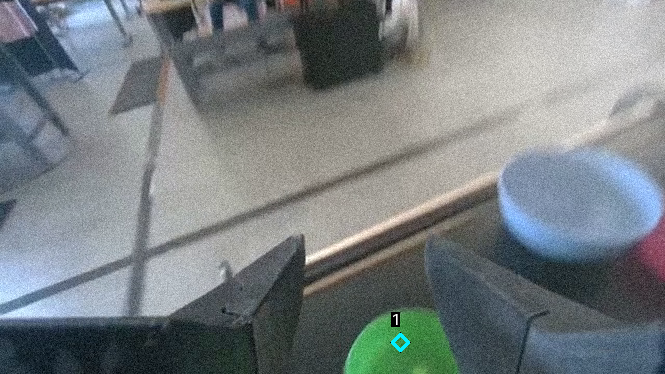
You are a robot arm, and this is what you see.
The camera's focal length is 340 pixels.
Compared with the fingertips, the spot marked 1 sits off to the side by 5 centimeters to the right.
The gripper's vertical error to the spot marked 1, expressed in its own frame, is 20 centimeters down.
